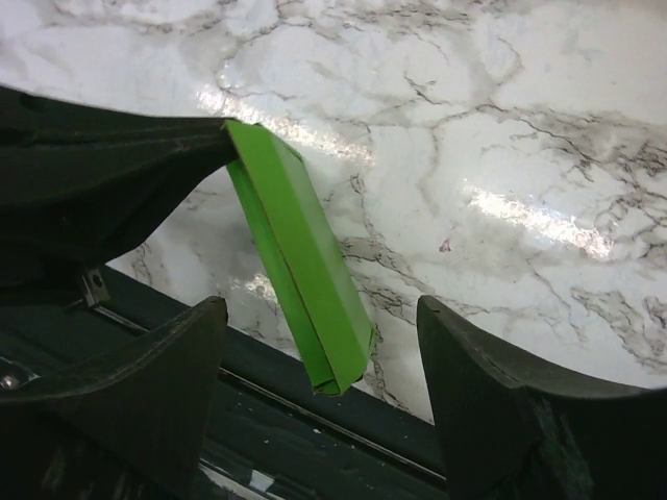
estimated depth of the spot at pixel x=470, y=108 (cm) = 25.2
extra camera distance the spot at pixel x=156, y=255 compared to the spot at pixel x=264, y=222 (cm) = 9.9
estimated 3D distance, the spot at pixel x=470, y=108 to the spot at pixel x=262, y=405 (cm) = 23.9
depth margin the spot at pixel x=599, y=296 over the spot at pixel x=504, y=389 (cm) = 17.3
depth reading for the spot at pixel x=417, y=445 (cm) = 26.8
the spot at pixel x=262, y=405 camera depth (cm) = 28.3
